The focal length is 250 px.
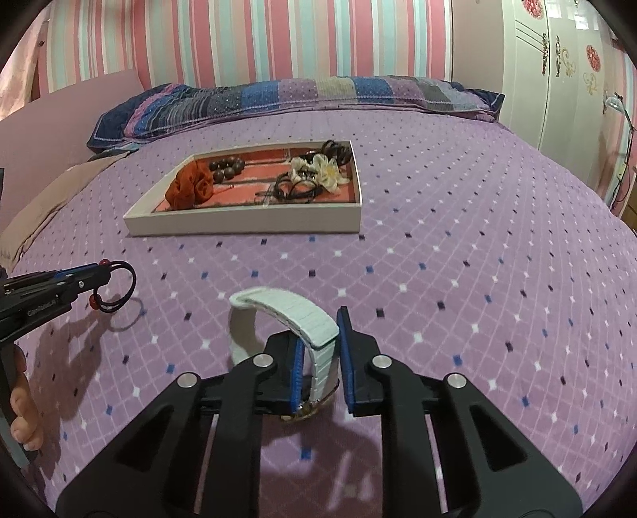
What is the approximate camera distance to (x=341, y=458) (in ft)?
0.348

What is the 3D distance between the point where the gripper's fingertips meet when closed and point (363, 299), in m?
0.078

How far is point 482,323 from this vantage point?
0.167m

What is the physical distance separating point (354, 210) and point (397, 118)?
29.34 inches

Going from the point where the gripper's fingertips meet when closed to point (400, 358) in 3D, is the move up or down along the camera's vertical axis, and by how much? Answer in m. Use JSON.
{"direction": "down", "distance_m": 0.037}

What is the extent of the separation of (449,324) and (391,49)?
177.2 centimetres

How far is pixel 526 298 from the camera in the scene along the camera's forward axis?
0.178 m

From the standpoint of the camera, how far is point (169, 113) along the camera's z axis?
89.4 centimetres

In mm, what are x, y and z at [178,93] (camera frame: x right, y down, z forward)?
(-872, -1006, 1118)

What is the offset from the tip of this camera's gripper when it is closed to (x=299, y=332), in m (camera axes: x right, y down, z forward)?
(-0.009, -0.005, -0.035)

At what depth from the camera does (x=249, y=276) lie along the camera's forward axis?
226 mm

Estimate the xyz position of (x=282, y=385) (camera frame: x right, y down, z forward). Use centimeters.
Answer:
(-1.1, 4.1, 6.9)

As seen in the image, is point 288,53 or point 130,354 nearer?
point 130,354

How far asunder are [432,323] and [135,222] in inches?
14.89

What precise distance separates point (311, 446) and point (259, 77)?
180.2cm

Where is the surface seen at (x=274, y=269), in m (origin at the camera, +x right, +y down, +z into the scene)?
(-0.041, 0.015, 0.233)

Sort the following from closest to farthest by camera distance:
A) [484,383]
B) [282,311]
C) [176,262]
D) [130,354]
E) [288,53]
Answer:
[282,311]
[484,383]
[130,354]
[176,262]
[288,53]

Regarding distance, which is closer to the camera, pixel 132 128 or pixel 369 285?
pixel 369 285

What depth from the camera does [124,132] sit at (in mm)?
890

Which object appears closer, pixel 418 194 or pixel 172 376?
pixel 172 376

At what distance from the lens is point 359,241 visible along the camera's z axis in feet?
0.849

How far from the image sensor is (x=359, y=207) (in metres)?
0.247

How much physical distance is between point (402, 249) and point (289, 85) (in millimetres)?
989

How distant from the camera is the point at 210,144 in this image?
24.59 inches

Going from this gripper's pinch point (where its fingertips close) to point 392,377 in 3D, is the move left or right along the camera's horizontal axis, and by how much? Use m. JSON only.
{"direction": "right", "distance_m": 0.022}

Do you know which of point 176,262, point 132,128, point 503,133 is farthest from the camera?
point 132,128

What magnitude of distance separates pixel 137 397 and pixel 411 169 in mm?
488
